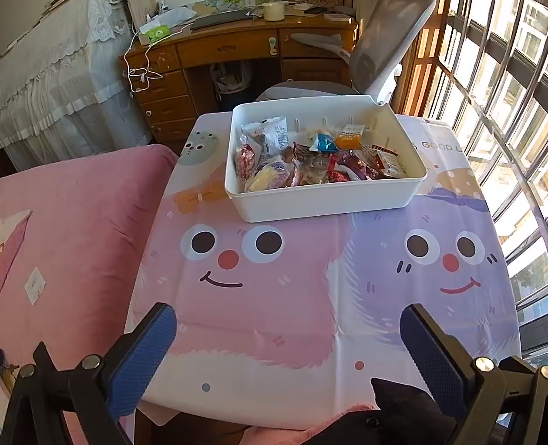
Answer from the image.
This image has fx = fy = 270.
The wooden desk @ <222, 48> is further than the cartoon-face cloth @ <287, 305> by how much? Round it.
around 26 inches
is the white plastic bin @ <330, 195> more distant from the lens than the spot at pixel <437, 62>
no
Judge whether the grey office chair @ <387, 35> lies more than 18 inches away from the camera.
yes
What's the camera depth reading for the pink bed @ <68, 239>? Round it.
around 25 inches
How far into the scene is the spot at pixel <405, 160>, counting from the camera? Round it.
around 17 inches
